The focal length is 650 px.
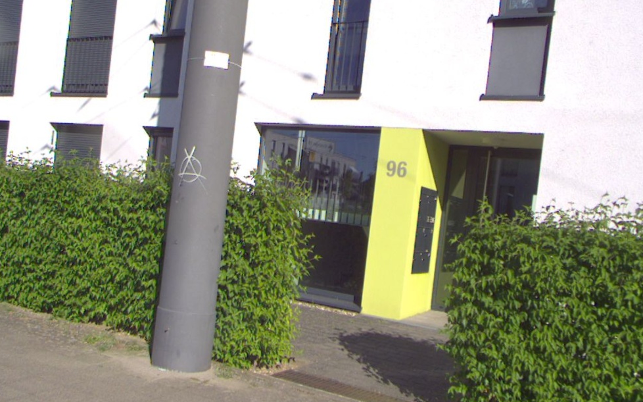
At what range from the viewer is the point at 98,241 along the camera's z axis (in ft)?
21.0

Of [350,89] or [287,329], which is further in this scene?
[350,89]

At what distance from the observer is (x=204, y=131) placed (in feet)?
17.3

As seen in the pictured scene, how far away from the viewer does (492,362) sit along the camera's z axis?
4.69 metres

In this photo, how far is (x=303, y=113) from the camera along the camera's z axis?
31.0 feet

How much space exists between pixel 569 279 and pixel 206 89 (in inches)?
120

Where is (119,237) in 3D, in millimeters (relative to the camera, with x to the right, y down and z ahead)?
(-2042, 354, 6376)

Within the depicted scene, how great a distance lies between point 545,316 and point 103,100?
9018 millimetres

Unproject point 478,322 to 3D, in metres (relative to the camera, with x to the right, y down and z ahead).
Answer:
(1.12, 0.84, 4.77)

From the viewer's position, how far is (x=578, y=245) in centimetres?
447

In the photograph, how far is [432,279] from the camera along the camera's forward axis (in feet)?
31.8

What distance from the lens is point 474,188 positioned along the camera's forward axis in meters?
9.64

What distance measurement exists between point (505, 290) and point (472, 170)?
5.10m

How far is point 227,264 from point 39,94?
27.1 feet

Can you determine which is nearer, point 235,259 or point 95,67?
point 235,259

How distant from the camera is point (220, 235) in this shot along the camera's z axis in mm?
5409

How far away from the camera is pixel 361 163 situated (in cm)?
1272

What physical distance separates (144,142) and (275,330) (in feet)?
20.0

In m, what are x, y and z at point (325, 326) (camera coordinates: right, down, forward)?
(0.04, 1.43, 7.68)

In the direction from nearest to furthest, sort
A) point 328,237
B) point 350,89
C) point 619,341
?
point 619,341, point 350,89, point 328,237

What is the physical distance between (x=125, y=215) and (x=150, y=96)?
5.26 metres

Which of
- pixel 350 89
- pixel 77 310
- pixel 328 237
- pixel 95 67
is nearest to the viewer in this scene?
pixel 77 310

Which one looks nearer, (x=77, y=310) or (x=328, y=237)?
(x=77, y=310)
